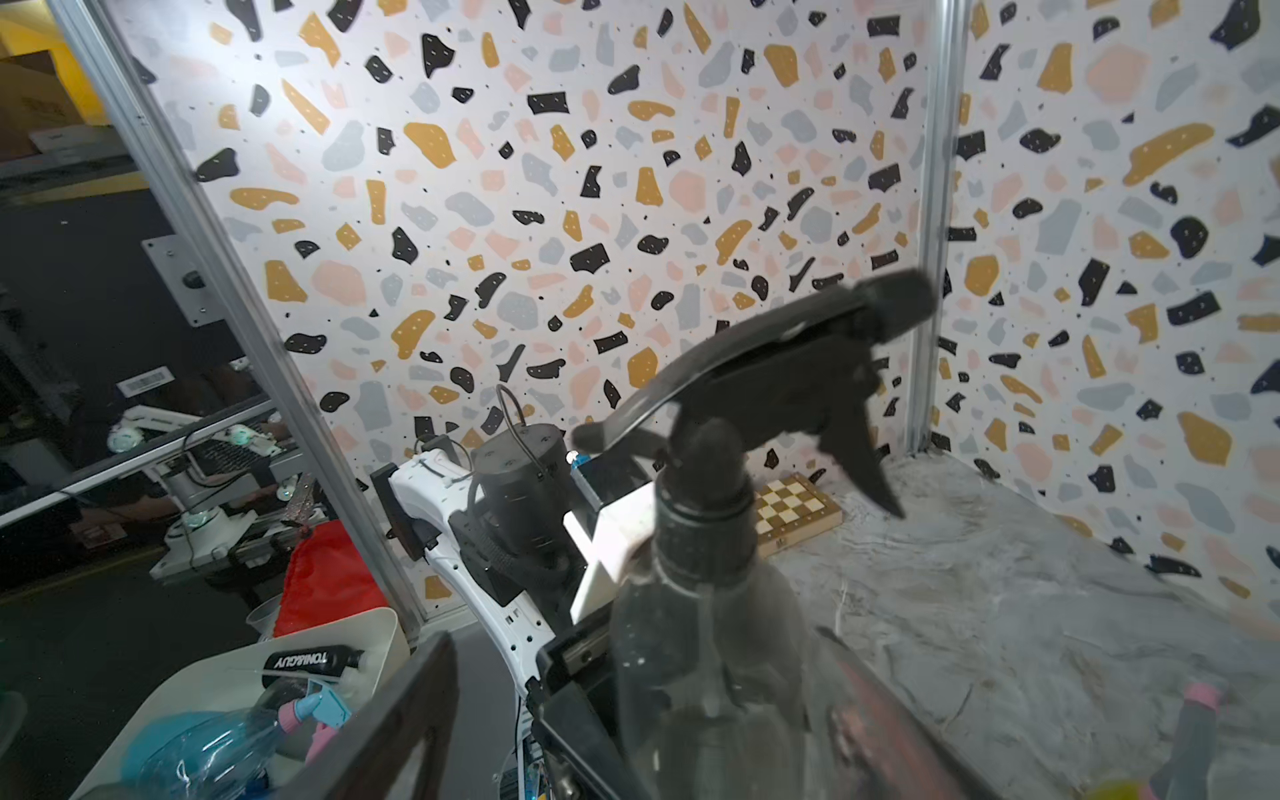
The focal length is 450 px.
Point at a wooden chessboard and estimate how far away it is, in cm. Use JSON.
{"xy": [797, 512], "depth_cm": 77.3}
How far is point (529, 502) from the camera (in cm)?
27.9
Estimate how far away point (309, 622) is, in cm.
71.0
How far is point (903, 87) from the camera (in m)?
0.69
